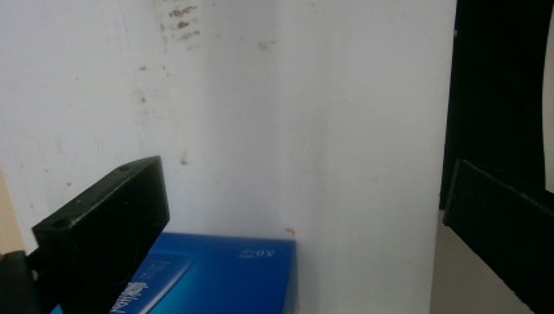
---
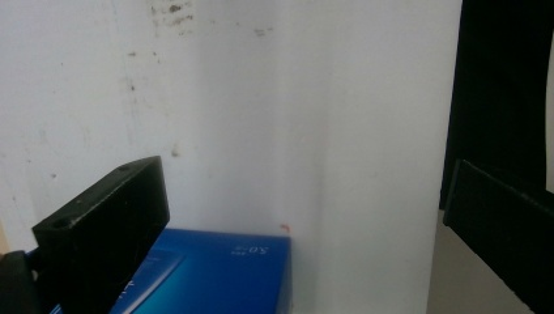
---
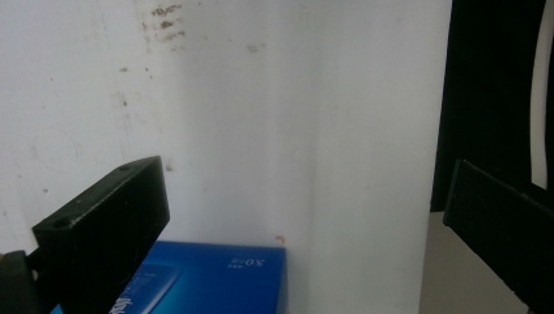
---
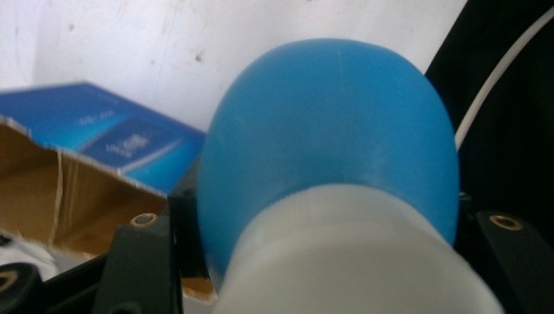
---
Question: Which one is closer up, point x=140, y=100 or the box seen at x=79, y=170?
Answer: the box seen at x=79, y=170

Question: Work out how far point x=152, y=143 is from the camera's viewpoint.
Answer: 28.9 centimeters

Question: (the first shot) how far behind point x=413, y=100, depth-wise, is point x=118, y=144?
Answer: 5.9 centimeters

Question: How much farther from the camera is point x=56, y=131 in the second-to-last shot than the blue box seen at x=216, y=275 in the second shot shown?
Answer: 5.8 centimeters

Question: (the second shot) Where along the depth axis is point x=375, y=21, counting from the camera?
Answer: 23.3 centimeters

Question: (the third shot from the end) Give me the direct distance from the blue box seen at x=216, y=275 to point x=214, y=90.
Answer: 16.4 centimeters

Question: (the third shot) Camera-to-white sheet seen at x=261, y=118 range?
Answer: 26.5 centimeters

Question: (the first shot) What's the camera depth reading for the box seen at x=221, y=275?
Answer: 25.1 centimeters

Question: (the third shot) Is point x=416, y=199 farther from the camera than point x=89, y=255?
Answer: yes

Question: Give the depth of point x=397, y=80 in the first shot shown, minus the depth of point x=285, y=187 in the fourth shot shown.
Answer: 17.6 centimeters

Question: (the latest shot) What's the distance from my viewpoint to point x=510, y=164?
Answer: 38.0 centimeters

